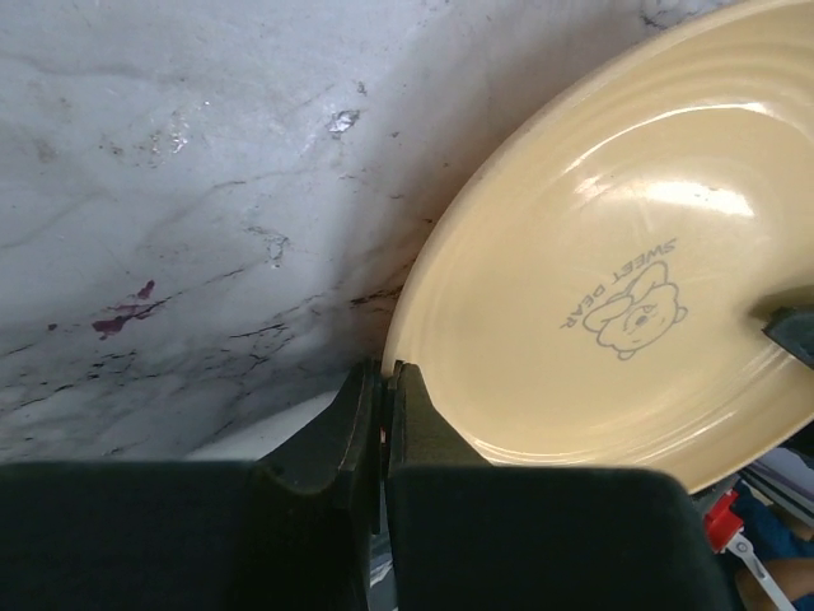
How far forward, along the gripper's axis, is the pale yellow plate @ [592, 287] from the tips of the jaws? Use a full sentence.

The along-axis distance from the fingertips to the pale yellow plate works out to 3.2 centimeters.

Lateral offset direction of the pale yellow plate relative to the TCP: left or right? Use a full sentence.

To line up with the pale yellow plate, the gripper must shift right.

